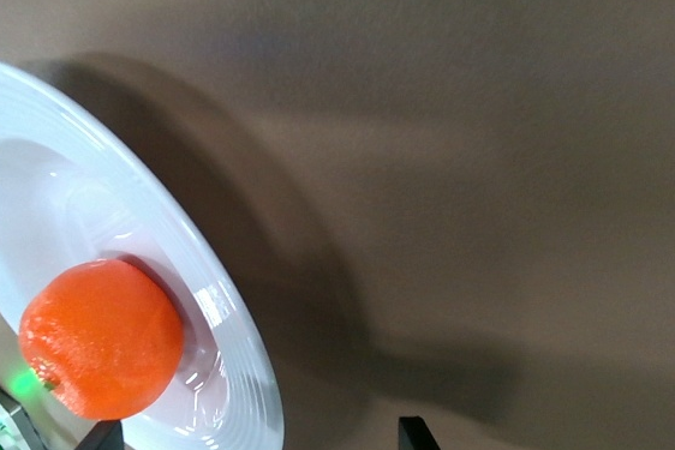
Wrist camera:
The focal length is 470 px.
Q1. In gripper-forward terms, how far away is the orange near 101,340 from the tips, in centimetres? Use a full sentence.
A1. The axial distance from the jaws to the orange near 101,340 is 2.9 centimetres.

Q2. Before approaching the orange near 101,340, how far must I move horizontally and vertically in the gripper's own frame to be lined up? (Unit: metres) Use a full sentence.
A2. The sideways and vertical offset from the gripper's axis to the orange near 101,340 is 0.067 metres to the left and 0.022 metres up.

